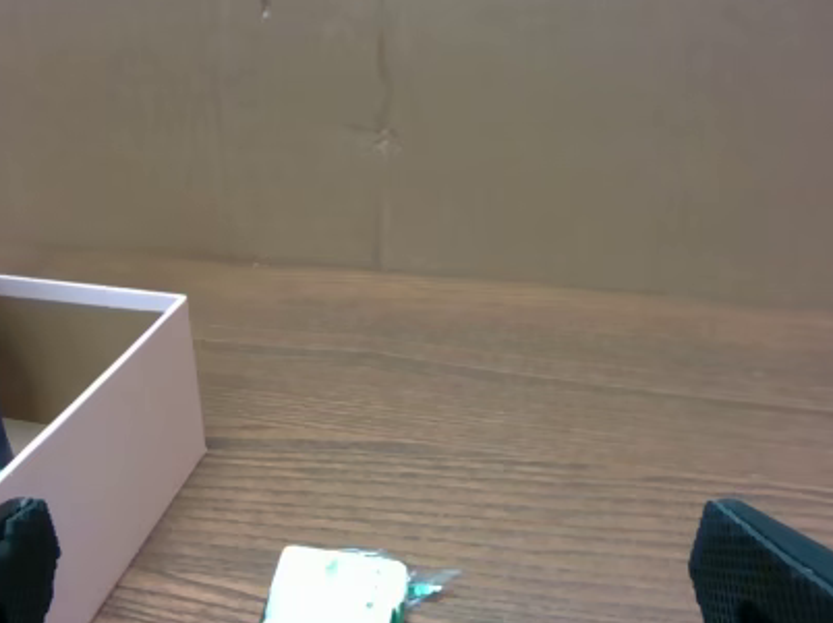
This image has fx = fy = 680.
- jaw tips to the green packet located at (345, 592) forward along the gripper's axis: 13.2 centimetres
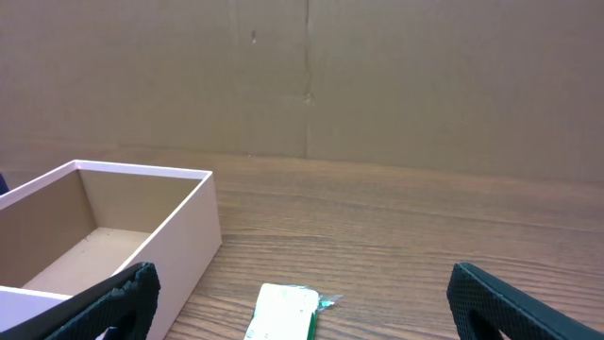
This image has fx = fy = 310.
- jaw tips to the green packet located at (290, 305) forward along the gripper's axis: 13.1 centimetres
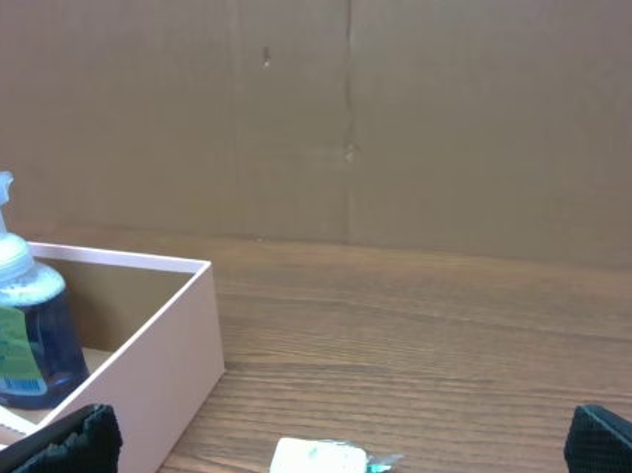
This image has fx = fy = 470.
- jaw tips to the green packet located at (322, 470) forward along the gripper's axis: 13.2 centimetres
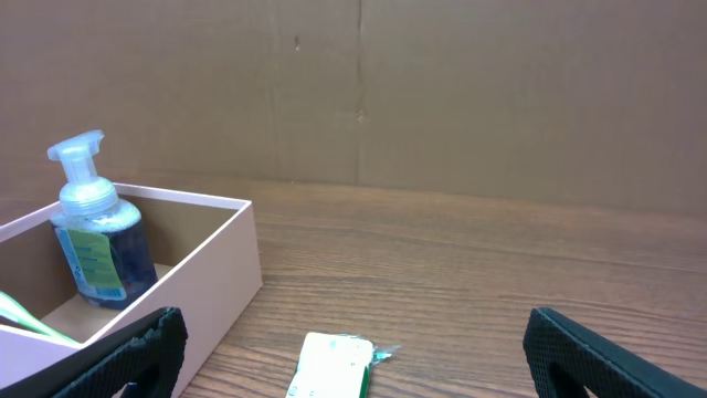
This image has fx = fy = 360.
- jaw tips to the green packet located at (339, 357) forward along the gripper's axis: 13.1 centimetres
